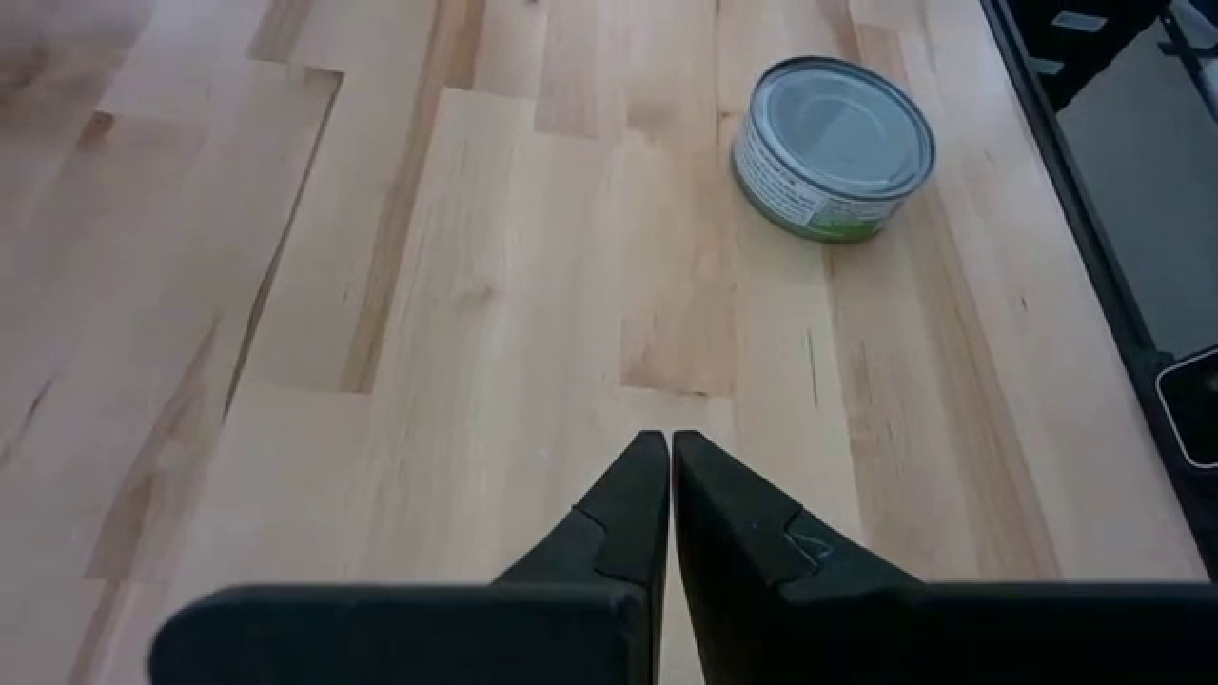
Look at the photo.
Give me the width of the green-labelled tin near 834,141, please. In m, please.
0.076 meters

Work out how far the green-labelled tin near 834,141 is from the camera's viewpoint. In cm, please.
26.7 centimeters

